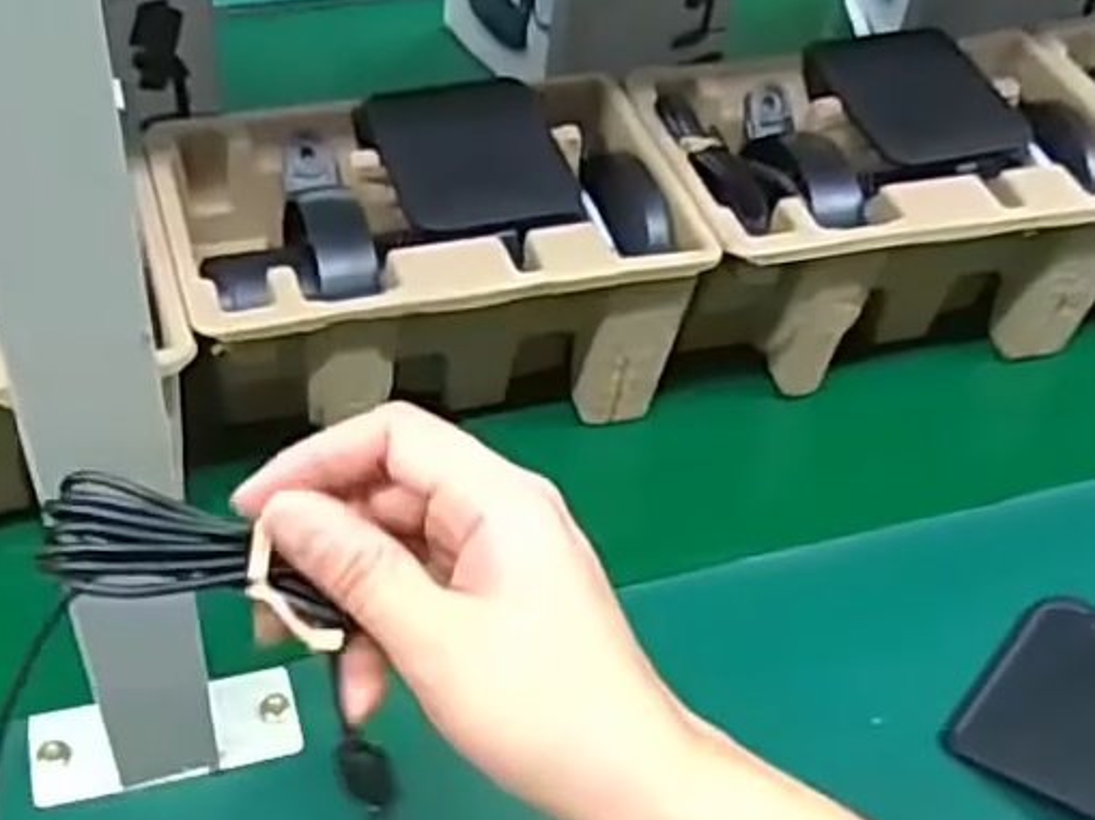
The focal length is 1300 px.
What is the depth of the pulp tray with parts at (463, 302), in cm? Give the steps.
Edge pixels: (175, 288), (718, 245)
Actual span ≈ 25.5 cm
Span in the image = √((718 - 175)² + (288 - 245)²) = 545 px
Distance from the camera = focal length · actual span / span in the image = 1300 · 25.5 / 545 = 60.8 cm
